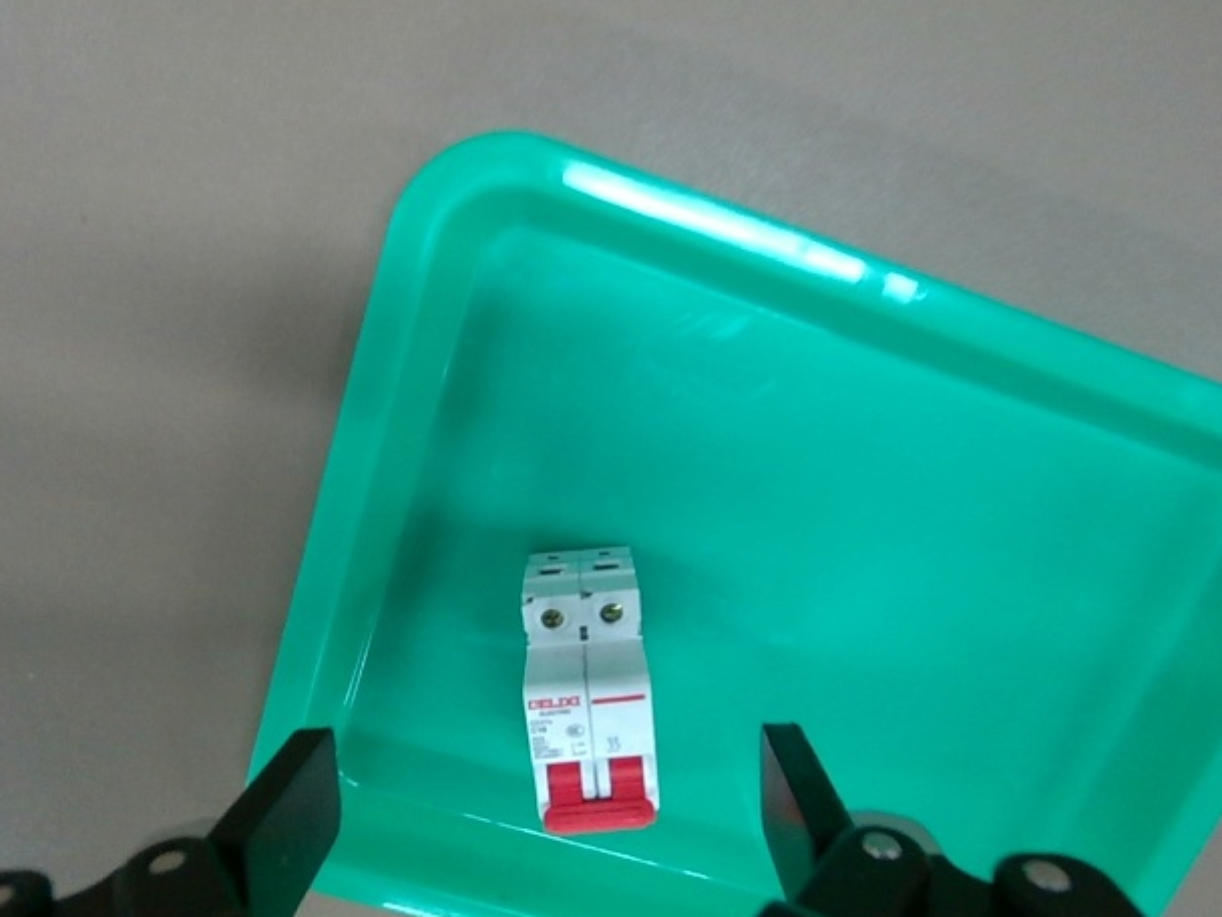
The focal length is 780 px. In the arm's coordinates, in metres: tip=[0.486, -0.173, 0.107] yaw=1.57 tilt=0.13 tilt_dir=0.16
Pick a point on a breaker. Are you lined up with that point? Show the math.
Breaker: at (587, 694)
Going straight down, the gripper lands at: (555, 602)
Offset right in the picture ≈ 0.009 m
Offset up in the picture ≈ -0.017 m
Picture right, in the arm's axes = (cos(yaw), sin(yaw)) = (cos(1.57), sin(1.57)) = (0.001, 1.000)
Picture up, in the arm's axes = (-sin(yaw), cos(yaw)) = (-1.000, 0.001)
Move = offset right × picture right + offset up × picture up = 0.009 × (0.001, 1.000) + (-0.017) × (-1.000, 0.001) = (0.017, 0.009) m
Target = tip + move = (0.486, -0.173) + (0.017, 0.009) = (0.503, -0.164) m
Distance to move = √(0.017² + 0.009²) = 0.019 m
Lined up (within 0.02 m)? 0.019 < 0.02, so yes
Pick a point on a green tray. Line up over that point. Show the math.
Green tray: at (927, 519)
Going straight down, the gripper lands at: (555, 602)
Offset right in the picture ≈ 0.129 m
Offset up in the picture ≈ 0.011 m
Picture right, in the arm's axes = (cos(yaw), sin(yaw)) = (cos(1.57), sin(1.57)) = (0.001, 1.000)
Picture up, in the arm's axes = (-sin(yaw), cos(yaw)) = (-1.000, 0.001)
Move = offset right × picture right + offset up × picture up = 0.129 × (0.001, 1.000) + 0.011 × (-1.000, 0.001) = (-0.011, 0.129) m
Target = tip + move = (0.486, -0.173) + (-0.011, 0.129) = (0.475, -0.044) m
Distance to move = √((-0.011)² + 0.129²) = 0.129 m
Lined up before moving (within 0.02 m)? 0.129 ≥ 0.02, so no
